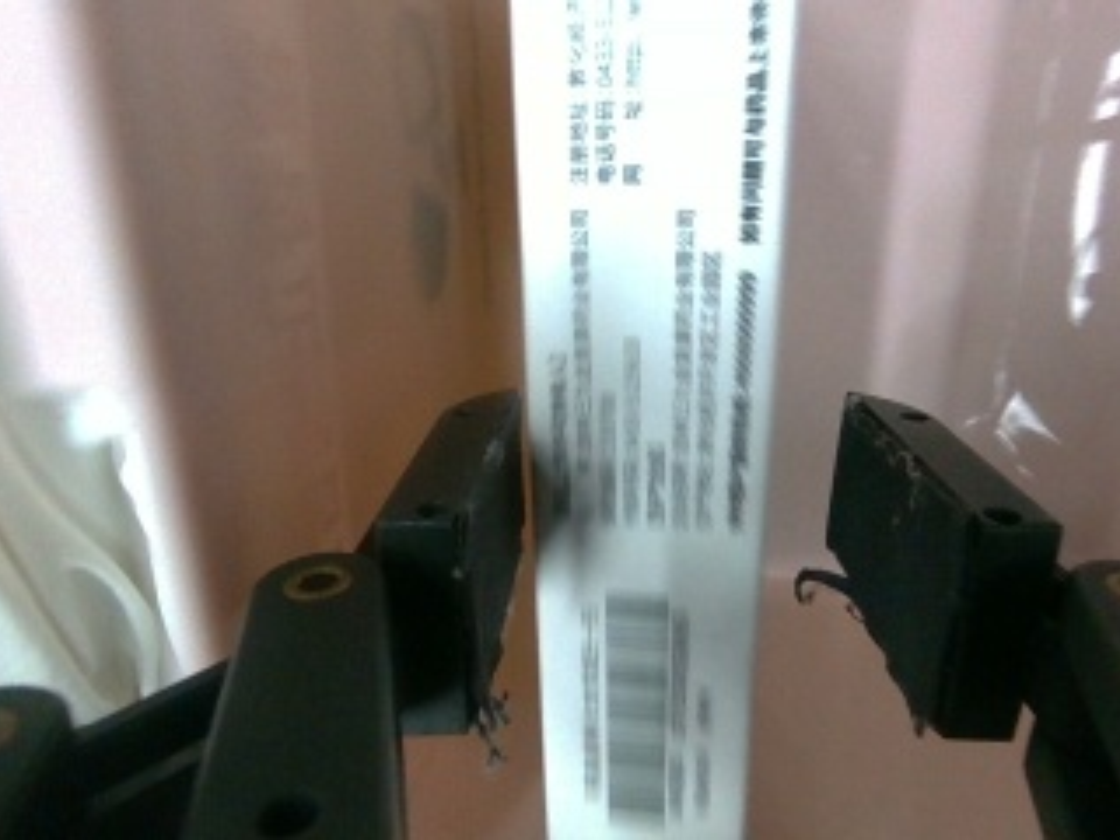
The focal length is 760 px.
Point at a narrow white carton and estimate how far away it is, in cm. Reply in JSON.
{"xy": [652, 78], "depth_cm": 6.8}
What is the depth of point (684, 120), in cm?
6.8
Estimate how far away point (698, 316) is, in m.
0.073
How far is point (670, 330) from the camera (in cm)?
7.4
